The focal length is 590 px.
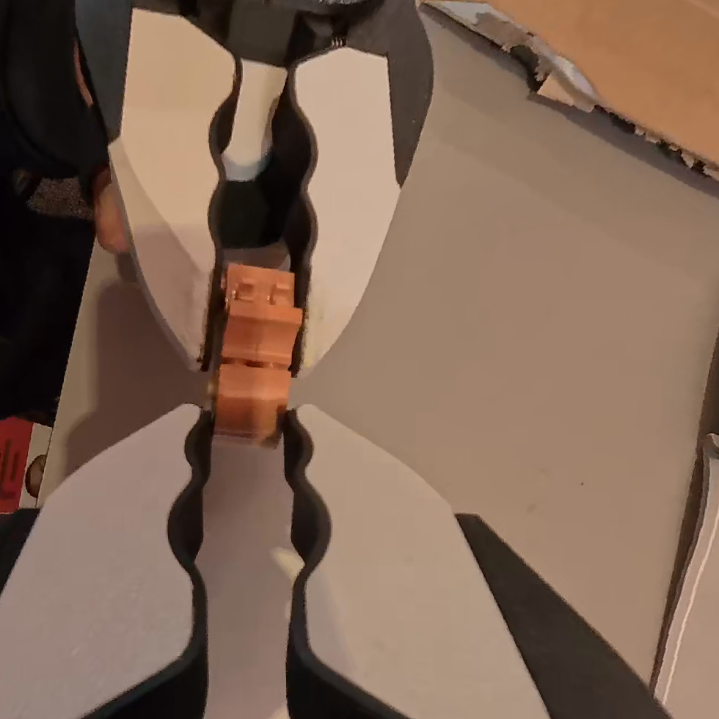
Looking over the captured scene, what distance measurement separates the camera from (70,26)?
234 mm

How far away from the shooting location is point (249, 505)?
25.8 cm

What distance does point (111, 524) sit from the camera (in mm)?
83

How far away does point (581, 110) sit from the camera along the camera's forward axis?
32.6cm

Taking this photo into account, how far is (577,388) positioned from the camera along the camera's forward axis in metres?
0.307

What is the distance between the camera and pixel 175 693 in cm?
6.1

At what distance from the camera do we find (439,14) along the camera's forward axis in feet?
1.090

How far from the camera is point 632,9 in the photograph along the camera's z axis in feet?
1.156

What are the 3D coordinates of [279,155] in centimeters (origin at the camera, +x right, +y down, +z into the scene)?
(-2.4, -5.4, 17.3)

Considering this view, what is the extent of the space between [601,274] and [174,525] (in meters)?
0.282

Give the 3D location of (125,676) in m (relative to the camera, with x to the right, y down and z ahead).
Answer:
(-0.027, 0.037, 0.060)

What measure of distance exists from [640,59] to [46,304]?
33.6 centimetres

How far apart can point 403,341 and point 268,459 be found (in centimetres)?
8.5
